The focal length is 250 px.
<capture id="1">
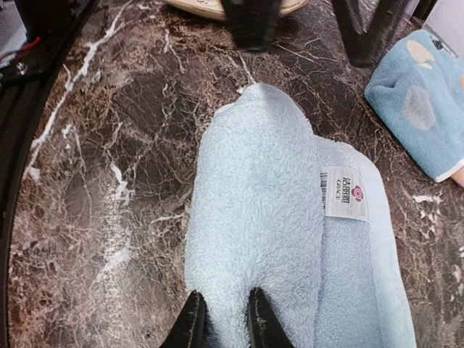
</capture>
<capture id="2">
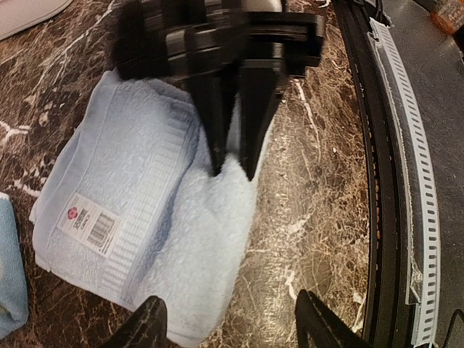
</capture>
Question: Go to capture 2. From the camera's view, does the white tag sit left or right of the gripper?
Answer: left

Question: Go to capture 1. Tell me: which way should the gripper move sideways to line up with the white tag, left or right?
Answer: right

